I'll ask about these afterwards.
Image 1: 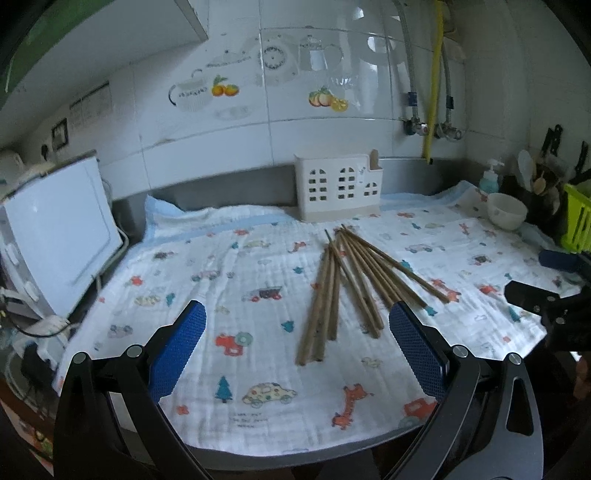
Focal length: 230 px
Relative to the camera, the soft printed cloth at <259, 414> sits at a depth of 6.3 inches.
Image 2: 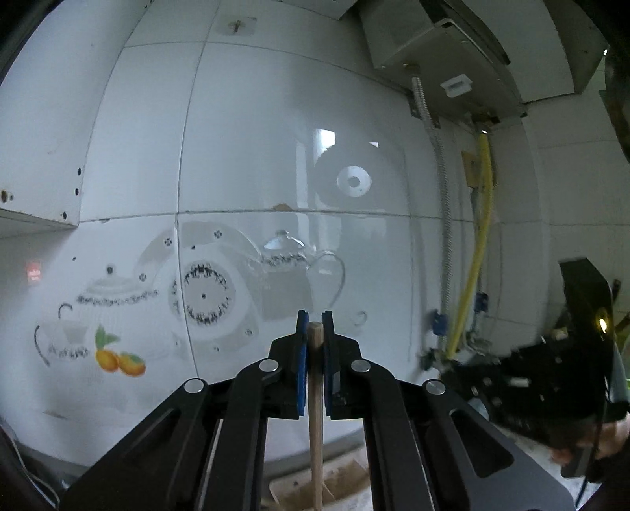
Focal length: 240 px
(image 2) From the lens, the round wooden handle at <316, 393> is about 4.0 inches away.
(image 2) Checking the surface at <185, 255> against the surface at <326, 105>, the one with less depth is the surface at <185, 255>.
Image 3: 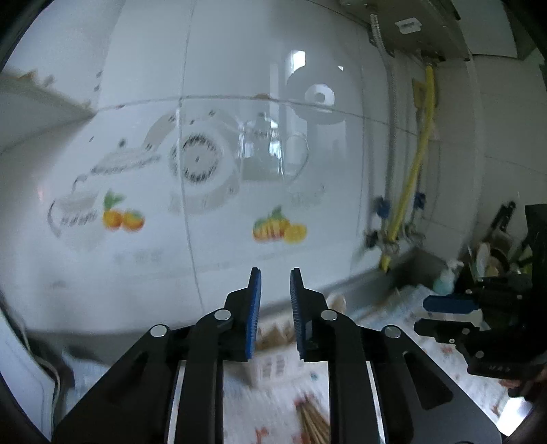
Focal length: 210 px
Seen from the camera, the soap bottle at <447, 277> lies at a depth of 16.8 inches.
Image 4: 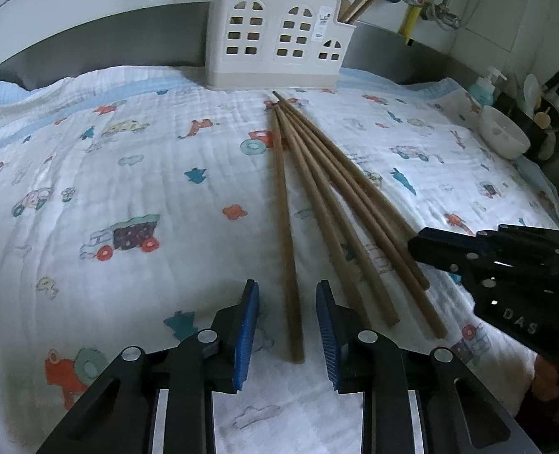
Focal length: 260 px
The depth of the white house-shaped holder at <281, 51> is 10.1 inches.
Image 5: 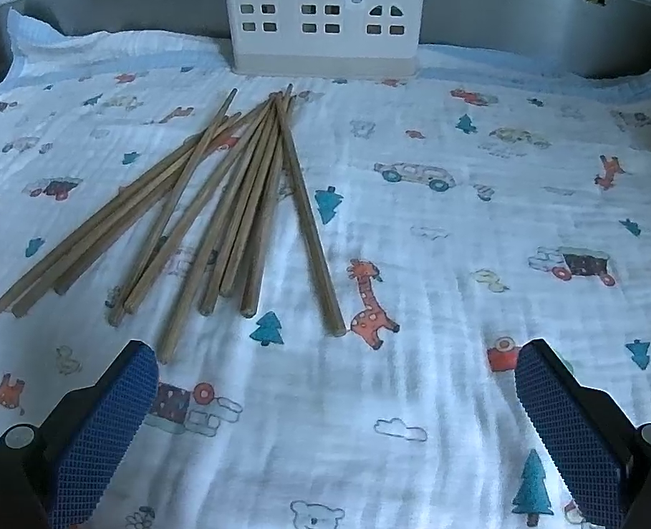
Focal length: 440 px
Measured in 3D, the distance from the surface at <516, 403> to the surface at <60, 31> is 26.5 inches.
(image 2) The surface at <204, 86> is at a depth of 8.5 inches.
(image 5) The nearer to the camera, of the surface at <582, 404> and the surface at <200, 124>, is the surface at <582, 404>.
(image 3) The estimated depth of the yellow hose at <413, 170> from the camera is 15.0 inches.
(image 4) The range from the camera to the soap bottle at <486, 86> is 13.9 inches.
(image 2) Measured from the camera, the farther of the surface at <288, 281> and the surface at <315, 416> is the surface at <288, 281>.
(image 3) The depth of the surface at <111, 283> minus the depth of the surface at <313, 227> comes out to -5.1 inches.
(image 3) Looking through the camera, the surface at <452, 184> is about 17.3 inches away.
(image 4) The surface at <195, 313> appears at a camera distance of 4.6 inches.
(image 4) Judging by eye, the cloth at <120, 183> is 6.3 inches from the camera.
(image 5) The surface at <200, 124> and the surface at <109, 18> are 11.6 inches apart.
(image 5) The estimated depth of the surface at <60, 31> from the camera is 18.8 inches.
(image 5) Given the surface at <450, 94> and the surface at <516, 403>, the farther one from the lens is the surface at <450, 94>.
